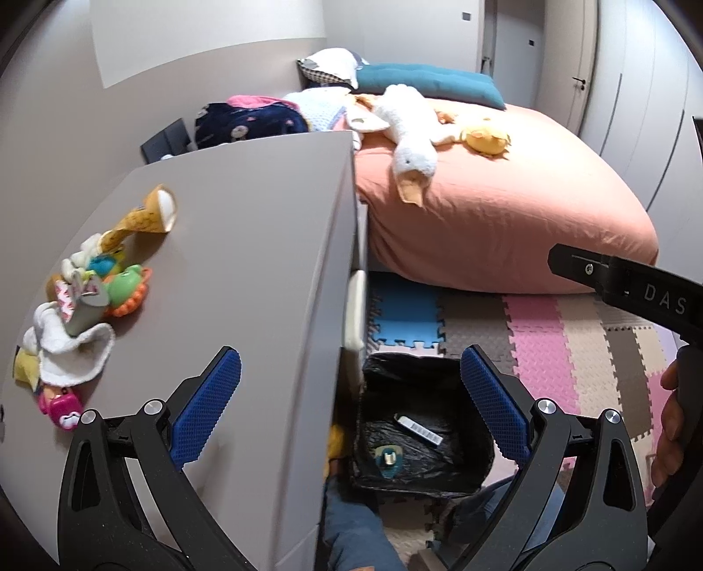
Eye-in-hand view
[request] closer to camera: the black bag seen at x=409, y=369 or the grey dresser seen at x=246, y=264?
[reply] grey dresser
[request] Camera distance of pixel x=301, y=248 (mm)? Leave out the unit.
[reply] 211
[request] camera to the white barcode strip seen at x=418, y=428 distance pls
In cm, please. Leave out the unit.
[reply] 71.1
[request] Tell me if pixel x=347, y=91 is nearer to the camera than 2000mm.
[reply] yes
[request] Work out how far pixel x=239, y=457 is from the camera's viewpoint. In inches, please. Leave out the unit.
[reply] 4.5
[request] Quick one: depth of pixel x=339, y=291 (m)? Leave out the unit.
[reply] 0.307
